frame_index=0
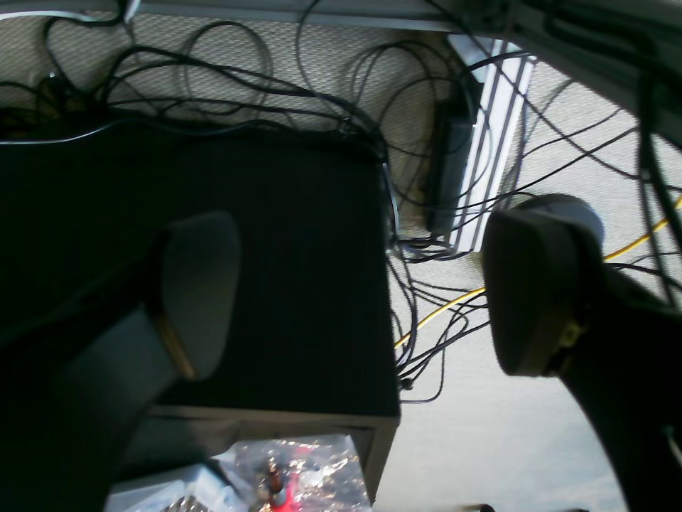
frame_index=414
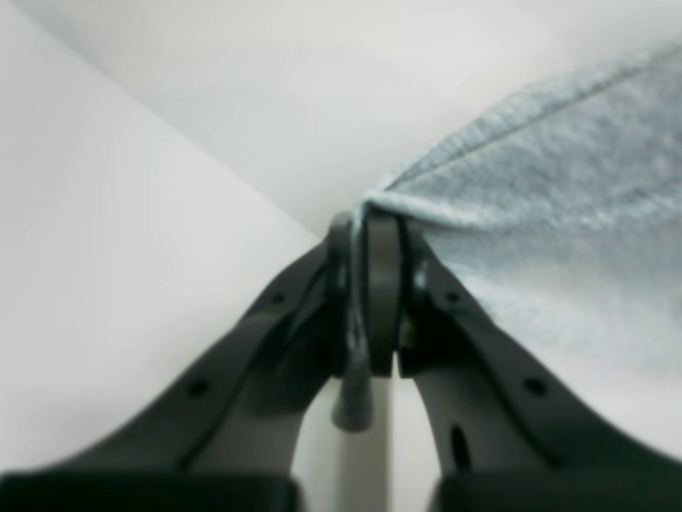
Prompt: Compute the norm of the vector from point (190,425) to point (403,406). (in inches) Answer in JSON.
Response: {"estimate_in": 23.6}

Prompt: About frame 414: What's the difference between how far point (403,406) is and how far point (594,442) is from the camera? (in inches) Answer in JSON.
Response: {"estimate_in": 21.8}

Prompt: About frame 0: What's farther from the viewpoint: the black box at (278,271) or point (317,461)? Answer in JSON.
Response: {"estimate": "black box at (278,271)"}

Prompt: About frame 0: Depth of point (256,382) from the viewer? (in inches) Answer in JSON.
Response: {"estimate_in": 10.6}

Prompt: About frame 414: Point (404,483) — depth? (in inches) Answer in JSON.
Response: {"estimate_in": 21.0}

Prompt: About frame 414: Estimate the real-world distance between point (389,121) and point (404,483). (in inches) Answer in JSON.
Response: {"estimate_in": 21.0}

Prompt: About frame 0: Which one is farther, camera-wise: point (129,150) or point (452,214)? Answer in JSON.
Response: {"estimate": "point (452,214)"}

